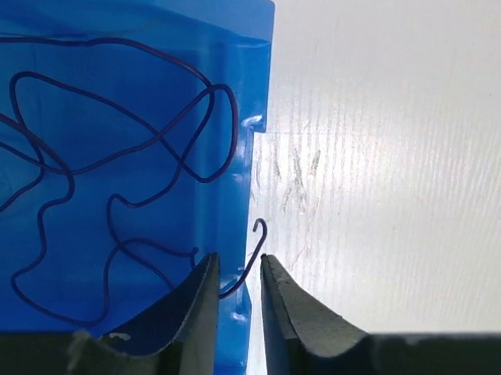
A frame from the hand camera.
Prompt: Give the lateral move that would center the gripper on the blue plastic bin at <188, 13>. [centimetres]
Response: 1.0 centimetres left

Prompt: Could you estimate how far the blue plastic bin at <188, 13> is from the camera? [centimetres]
Response: Around 9.1 centimetres

